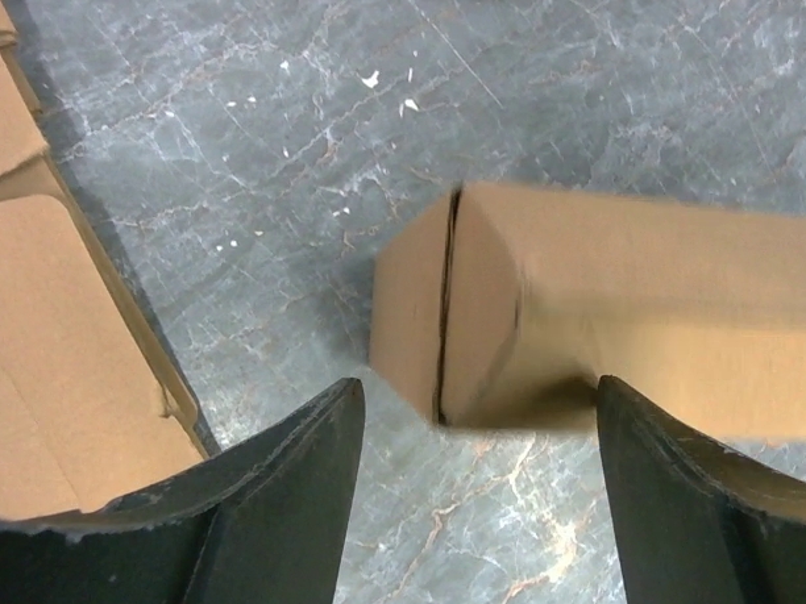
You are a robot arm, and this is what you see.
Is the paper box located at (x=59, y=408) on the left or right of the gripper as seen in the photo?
left
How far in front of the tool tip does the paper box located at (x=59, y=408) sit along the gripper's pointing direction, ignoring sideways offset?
~5.1 centimeters
